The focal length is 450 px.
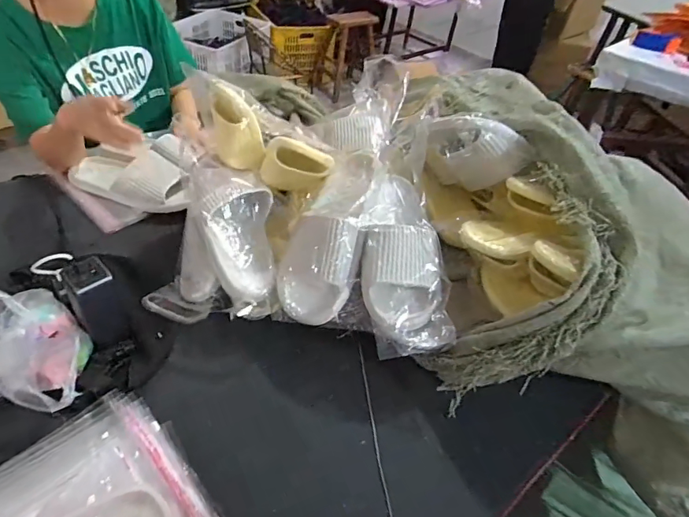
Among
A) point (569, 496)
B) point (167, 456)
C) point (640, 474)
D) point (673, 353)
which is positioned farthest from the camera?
point (569, 496)

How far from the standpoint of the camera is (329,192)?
2.282 feet

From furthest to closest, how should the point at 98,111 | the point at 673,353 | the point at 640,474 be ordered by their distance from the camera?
the point at 640,474 > the point at 98,111 > the point at 673,353

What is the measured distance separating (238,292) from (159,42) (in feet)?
2.491

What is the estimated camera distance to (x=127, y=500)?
0.448 m

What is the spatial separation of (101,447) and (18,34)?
83.5 centimetres

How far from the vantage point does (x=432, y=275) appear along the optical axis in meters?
0.604

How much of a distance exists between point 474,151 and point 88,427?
0.621 metres

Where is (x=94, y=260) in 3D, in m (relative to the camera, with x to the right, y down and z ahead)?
(-0.329, 0.003, 0.580)

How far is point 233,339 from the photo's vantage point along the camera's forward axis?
0.624 metres

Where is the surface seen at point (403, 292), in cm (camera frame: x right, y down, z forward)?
(7.6, 4.5, 59.6)

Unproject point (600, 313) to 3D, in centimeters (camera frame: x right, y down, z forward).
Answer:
(28.6, 6.1, 52.5)

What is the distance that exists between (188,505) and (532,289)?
0.518 metres

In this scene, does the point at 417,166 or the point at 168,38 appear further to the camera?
the point at 168,38

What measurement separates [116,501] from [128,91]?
93.0 centimetres

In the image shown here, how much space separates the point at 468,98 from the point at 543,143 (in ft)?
0.673

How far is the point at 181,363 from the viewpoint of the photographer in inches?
24.04

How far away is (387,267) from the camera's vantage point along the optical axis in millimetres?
600

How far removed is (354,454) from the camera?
559mm

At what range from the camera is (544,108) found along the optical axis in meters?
0.741

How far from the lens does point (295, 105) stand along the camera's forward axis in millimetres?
1574

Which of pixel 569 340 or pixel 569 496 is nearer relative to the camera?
pixel 569 340

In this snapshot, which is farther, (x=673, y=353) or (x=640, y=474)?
(x=640, y=474)
